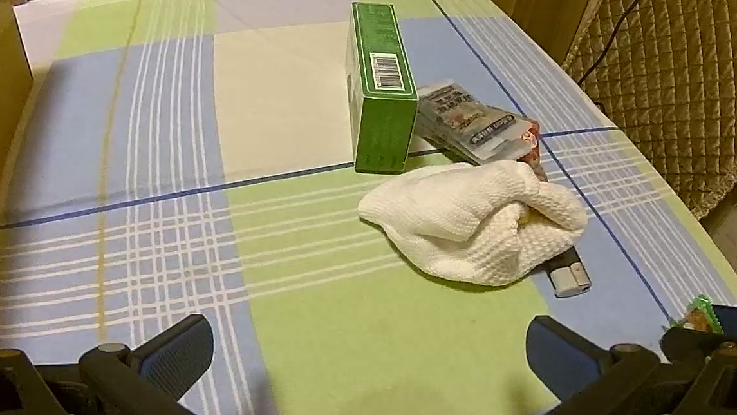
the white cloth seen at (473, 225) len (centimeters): 11
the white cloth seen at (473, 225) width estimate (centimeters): 6
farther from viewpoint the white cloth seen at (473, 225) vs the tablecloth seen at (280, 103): tablecloth
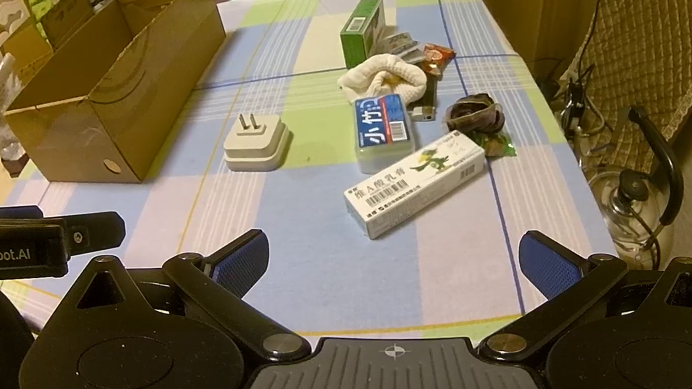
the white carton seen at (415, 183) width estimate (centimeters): 5
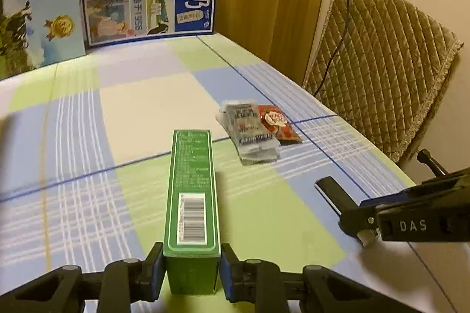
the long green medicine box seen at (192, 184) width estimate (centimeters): 3
